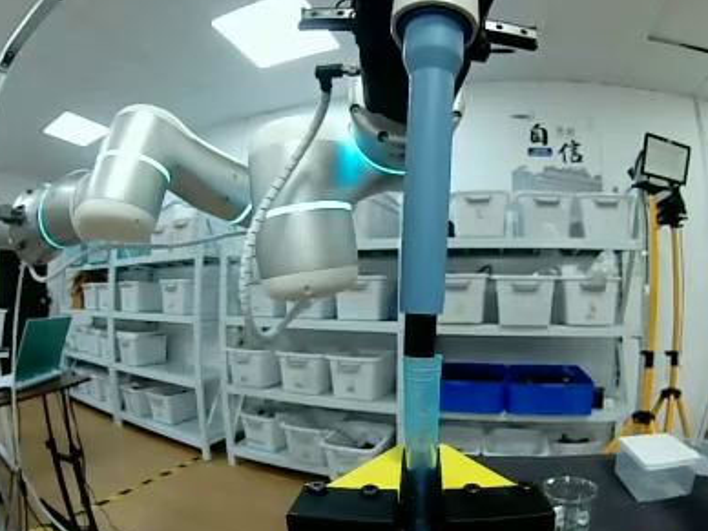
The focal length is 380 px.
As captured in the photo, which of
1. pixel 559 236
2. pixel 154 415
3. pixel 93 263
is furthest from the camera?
pixel 93 263

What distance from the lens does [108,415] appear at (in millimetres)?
2965

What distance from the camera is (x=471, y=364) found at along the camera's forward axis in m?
2.187

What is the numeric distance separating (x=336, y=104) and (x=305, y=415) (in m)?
2.231

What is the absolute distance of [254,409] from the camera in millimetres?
2487

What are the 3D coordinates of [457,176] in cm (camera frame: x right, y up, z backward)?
(64.8, 59.0, -239.0)

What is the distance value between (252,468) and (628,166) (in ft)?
10.238

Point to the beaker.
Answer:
(572, 513)

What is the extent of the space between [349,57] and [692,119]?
2.454 m

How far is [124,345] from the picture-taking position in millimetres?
2736

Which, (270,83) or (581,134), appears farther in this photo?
(270,83)

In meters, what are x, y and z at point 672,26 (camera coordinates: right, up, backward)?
(1.667, 1.469, -1.295)

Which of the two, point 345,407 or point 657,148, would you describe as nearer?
point 657,148

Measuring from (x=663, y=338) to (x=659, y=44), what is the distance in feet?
6.093

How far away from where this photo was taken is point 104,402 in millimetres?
2912

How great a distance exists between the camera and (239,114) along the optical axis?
3.102 metres

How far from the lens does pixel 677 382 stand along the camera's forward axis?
65.86 inches

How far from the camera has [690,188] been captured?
178.0 cm
